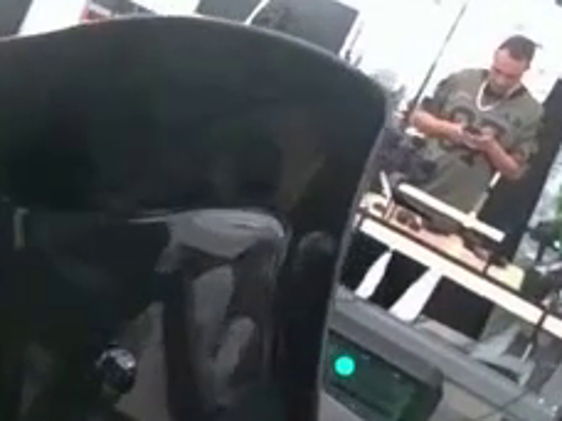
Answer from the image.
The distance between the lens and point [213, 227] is 5.2in.
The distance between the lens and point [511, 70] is 145.8in.
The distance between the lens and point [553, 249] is 127.3in.
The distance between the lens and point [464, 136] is 146.0in.
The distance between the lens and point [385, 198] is 136.1in.
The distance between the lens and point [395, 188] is 139.8in.
